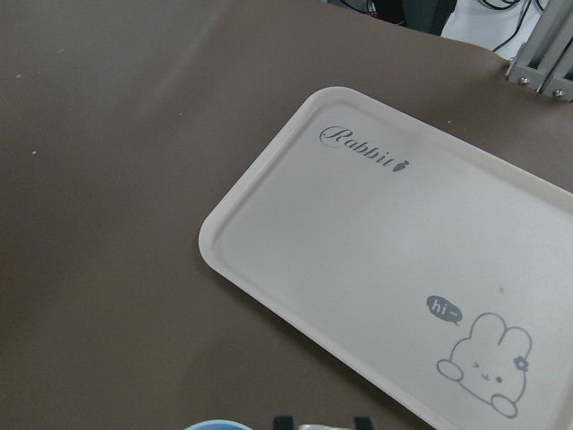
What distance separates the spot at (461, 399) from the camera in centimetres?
29.6 cm
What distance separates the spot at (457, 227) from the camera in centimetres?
35.1 cm
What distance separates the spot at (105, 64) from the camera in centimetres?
47.1 cm
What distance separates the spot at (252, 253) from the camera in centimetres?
35.8 cm
